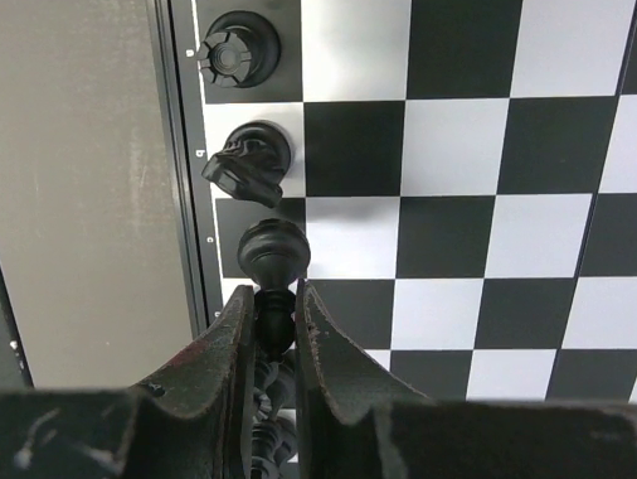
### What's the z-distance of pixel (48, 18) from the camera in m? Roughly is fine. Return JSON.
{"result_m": 0.18}

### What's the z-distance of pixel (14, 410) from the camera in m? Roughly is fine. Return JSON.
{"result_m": 0.03}

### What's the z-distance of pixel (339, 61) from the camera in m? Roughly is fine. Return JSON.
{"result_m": 0.16}

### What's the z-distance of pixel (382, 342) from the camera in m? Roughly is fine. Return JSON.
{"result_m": 0.21}

